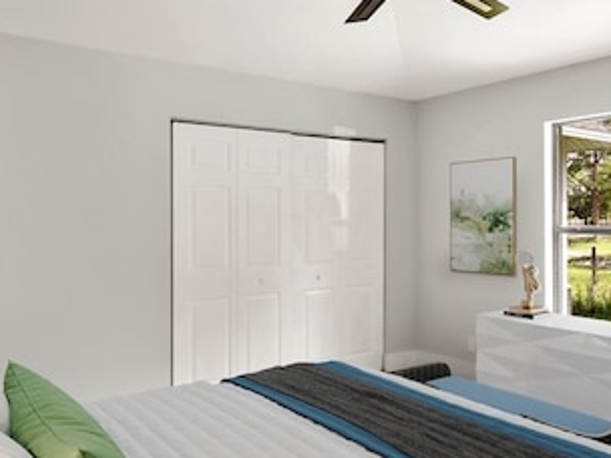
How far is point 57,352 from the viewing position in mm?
3867

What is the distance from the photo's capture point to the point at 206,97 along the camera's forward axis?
4.34 metres

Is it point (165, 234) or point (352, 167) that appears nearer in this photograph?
point (165, 234)

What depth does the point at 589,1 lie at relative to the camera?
3000 millimetres

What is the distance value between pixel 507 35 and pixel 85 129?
279cm

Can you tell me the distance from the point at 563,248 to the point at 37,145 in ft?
12.2

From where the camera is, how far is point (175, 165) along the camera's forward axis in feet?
14.0

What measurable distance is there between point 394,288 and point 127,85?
2.82 meters

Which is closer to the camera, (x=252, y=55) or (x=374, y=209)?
(x=252, y=55)

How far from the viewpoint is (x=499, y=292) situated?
4631 millimetres

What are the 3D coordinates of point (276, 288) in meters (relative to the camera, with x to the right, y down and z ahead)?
(-0.20, 0.47, 4.70)

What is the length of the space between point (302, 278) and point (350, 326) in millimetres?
674

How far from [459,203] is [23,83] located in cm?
332

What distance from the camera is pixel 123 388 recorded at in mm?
4094

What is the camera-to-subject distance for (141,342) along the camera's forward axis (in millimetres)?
4141

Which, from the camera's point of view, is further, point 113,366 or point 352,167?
point 352,167

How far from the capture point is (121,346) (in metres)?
4.07

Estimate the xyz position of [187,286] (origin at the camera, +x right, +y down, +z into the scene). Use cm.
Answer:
(-81, 41, 432)

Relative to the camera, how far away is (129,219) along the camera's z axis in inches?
161

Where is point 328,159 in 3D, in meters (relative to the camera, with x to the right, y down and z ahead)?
(0.22, -0.60, 4.93)

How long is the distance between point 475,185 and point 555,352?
1694mm
